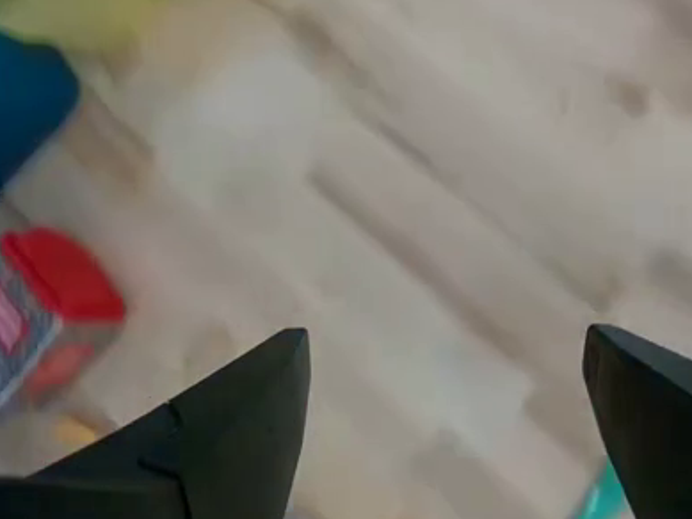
Q1. how far apart the spot at pixel (x=547, y=294) and the spot at pixel (x=337, y=375)
A: 7.1 cm
B: 11.1 cm
A1. B

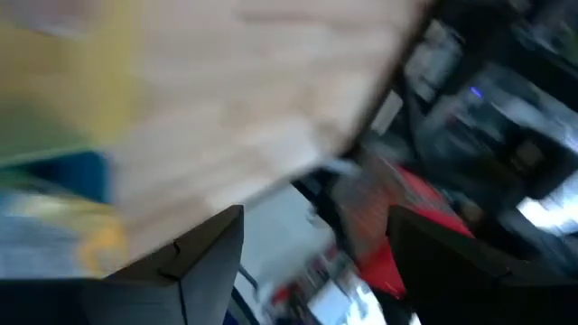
Q2. how far apart the spot at pixel (x=190, y=153) and the spot at pixel (x=301, y=32)
A: 73.4 cm
B: 29.2 cm
C: 46.3 cm
D: 18.4 cm
A2. D

